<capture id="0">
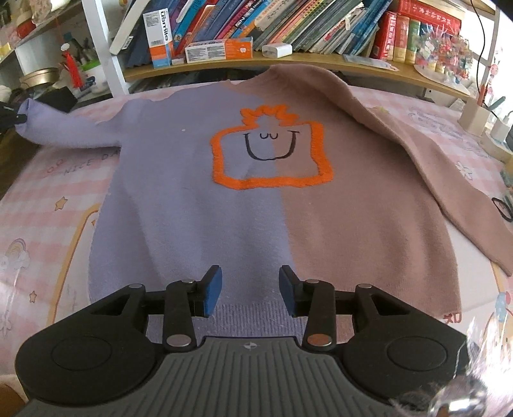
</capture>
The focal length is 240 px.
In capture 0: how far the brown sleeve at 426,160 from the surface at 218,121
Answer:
299 mm.
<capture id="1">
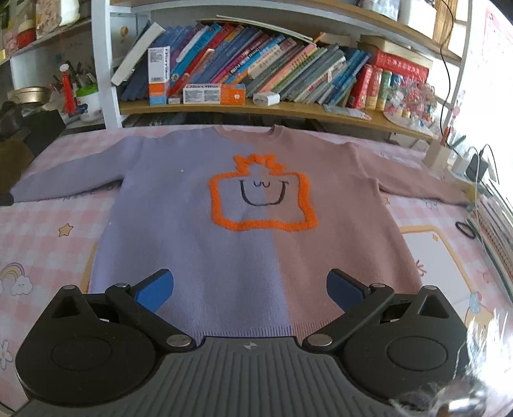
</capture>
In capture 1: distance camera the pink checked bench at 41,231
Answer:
250 mm.
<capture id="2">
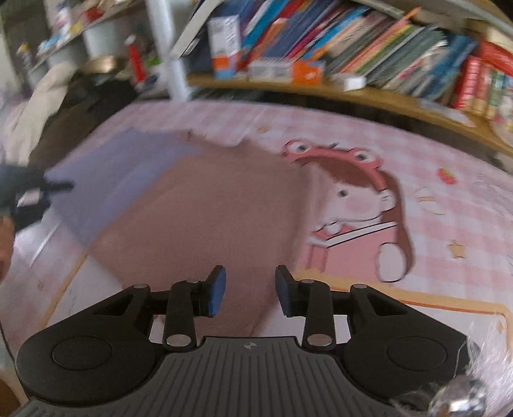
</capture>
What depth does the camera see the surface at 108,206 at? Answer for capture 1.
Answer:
299 mm.
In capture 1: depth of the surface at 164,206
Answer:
290 mm.
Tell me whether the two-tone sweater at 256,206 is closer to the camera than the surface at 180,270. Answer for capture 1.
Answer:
No.
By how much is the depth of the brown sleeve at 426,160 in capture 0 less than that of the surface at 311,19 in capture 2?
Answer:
87 mm.
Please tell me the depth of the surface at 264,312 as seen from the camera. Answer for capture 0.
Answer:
166 mm.
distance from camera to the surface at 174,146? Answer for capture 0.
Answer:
296 mm.
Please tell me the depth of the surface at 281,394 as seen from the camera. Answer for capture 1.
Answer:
39 mm.
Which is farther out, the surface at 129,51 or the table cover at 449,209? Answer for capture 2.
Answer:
The surface at 129,51.
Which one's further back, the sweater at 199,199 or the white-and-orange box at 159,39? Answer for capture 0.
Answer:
The white-and-orange box.
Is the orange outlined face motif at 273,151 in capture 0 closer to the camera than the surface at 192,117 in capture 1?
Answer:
Yes.
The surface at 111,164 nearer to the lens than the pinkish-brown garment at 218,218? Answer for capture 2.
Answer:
No.
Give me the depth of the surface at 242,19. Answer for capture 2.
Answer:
388 mm.
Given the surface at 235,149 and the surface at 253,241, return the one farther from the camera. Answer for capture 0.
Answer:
The surface at 235,149.
